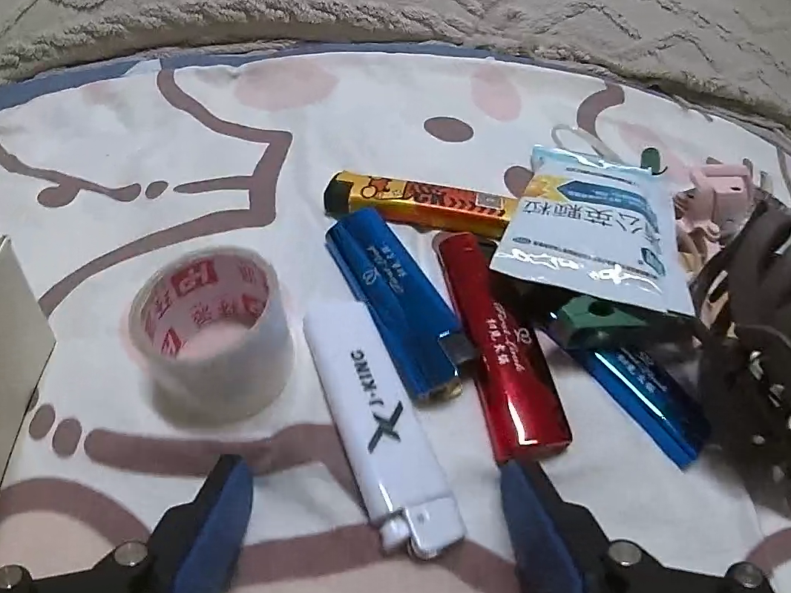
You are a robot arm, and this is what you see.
Which is farther from the spot the photo was taken from, the white J-KING lighter or the tape roll?
the tape roll
Find the true width of the white J-KING lighter. (in inches)
0.8 in
How far is it from the tape roll at (211, 334) over to the white J-KING lighter at (408, 498)? (in inches)
3.2 in
